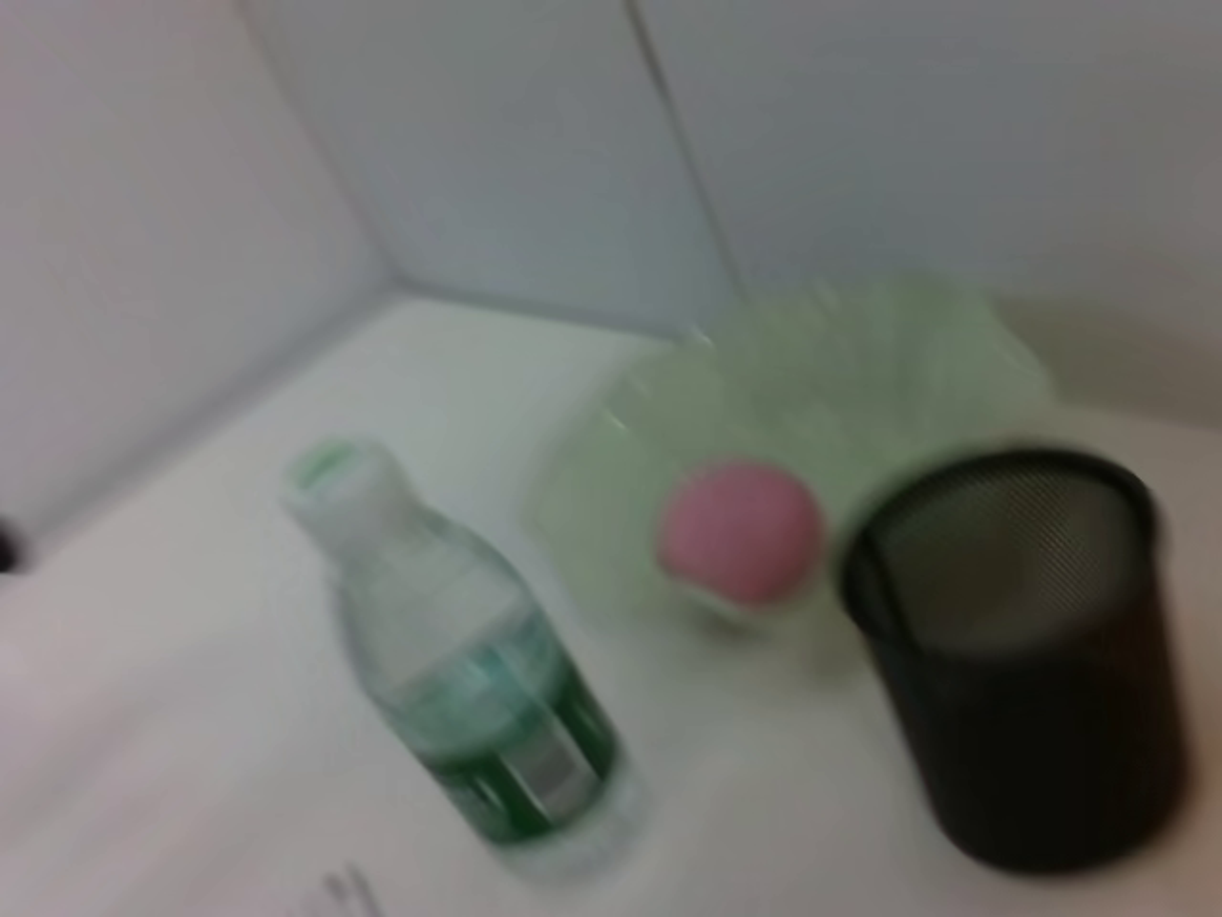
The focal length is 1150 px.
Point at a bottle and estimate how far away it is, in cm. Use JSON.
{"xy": [468, 688], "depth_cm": 34.4}
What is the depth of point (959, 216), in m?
0.469
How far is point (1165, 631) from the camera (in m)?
0.296
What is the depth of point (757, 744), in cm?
42.1
